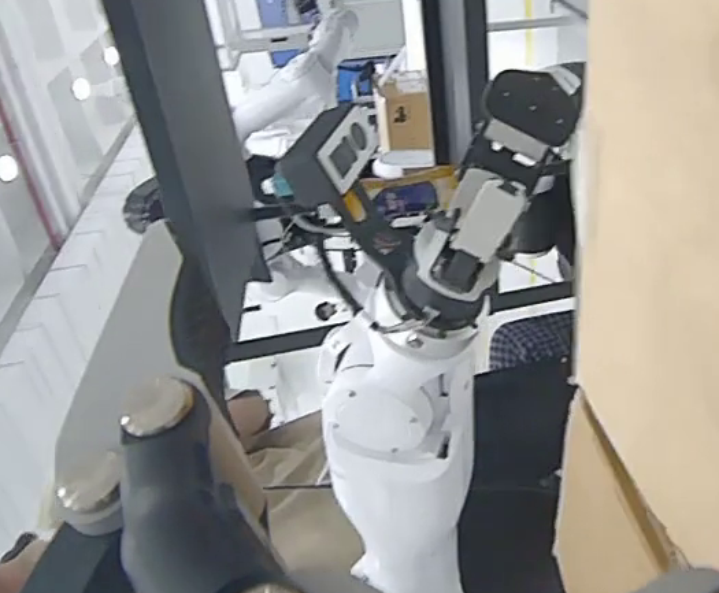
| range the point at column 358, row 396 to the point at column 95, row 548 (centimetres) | 41 |
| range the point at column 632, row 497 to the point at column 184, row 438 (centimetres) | 20 |
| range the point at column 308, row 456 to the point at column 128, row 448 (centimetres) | 102 |
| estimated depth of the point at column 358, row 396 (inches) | 20 |
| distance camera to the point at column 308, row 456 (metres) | 1.09 |
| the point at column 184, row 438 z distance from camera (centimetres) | 9 |
